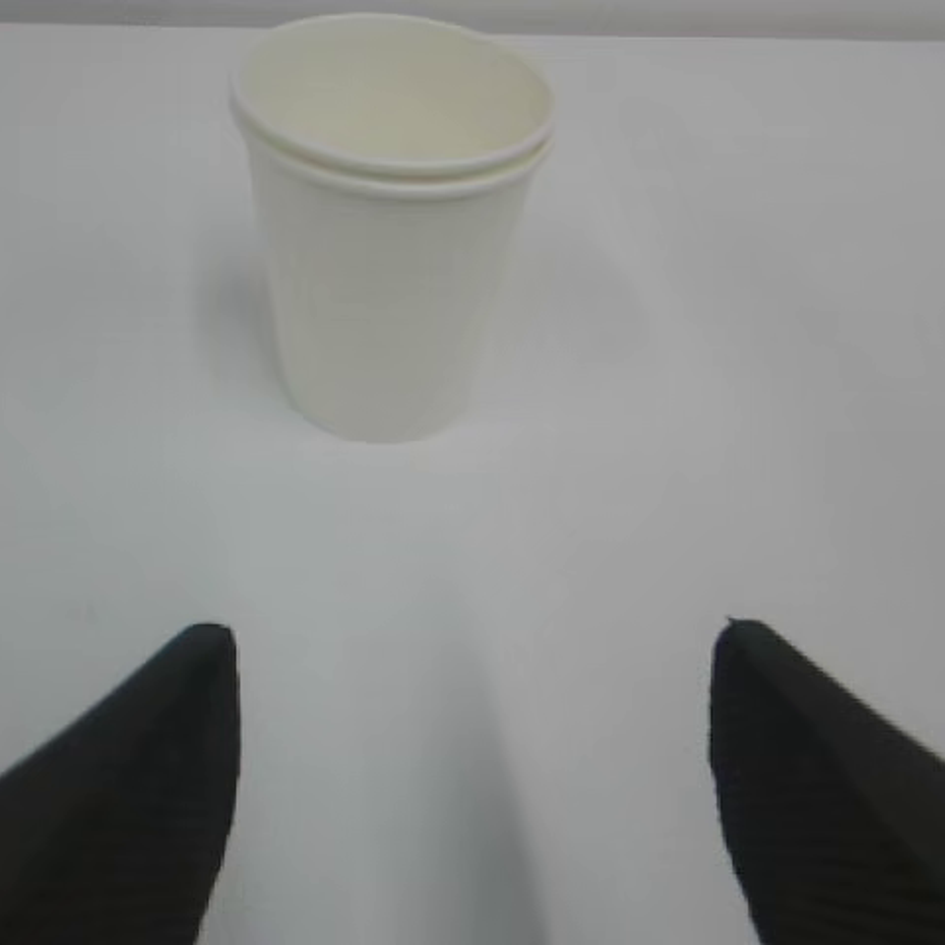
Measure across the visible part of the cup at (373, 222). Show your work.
True size ≈ 6.2 cm
Edges: (250, 181), (504, 266)
Size in the image = √((504 - 250)² + (266 - 181)²) = 268 px
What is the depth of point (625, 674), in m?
0.215
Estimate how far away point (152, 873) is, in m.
0.089
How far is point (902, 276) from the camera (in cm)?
34.2
